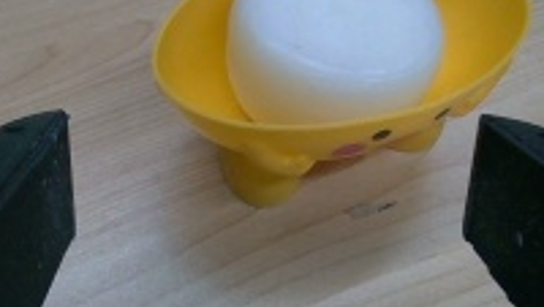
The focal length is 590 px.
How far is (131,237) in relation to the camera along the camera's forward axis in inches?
7.78

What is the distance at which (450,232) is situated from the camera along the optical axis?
0.21 meters

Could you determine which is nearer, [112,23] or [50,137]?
[50,137]

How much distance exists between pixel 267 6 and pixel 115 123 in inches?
3.23

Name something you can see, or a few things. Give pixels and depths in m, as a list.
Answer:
- small yellow bowl (485,6): 0.210 m
- white round block (333,36): 0.169 m

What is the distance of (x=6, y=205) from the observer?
7.1cm

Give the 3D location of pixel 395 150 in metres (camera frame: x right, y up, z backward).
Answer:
(0.046, 0.001, -0.231)

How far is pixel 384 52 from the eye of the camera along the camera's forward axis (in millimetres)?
170

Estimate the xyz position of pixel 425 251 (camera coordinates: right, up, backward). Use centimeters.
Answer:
(5.2, -3.3, -21.0)

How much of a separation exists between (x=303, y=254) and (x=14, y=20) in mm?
156

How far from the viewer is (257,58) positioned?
0.560 feet

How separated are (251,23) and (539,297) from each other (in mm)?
111

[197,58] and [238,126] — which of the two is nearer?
[238,126]

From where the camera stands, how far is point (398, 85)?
171 mm

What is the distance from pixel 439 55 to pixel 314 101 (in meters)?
0.04

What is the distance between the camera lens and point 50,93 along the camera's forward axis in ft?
0.73

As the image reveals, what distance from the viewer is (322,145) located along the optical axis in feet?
0.56

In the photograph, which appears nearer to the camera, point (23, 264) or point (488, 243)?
point (23, 264)
